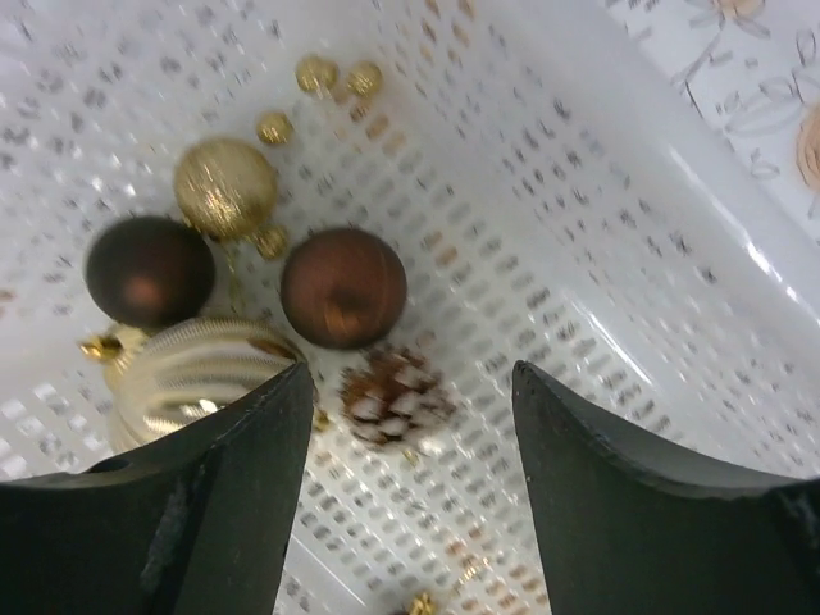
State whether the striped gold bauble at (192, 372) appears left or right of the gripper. Confirmed: left.
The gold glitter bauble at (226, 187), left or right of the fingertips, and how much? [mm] That's 69 mm left.
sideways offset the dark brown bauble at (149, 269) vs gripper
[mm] Just about 100 mm left.
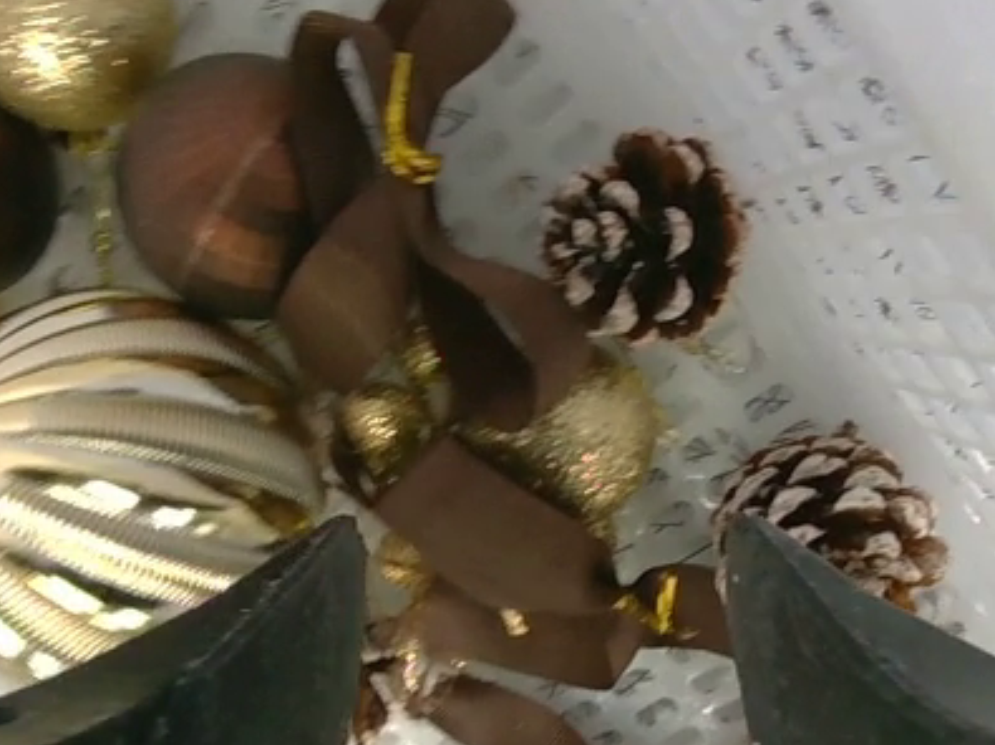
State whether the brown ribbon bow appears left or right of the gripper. Confirmed: left.
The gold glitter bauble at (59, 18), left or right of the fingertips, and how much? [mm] That's 84 mm left.
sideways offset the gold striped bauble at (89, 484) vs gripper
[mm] Just about 72 mm left.
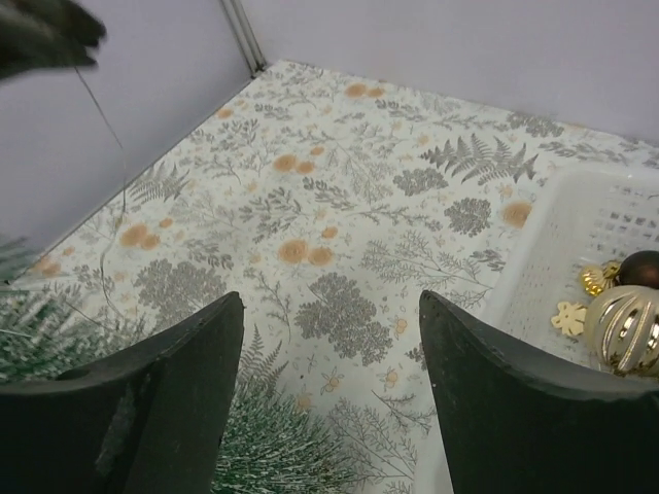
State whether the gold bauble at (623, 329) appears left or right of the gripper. Confirmed: right.
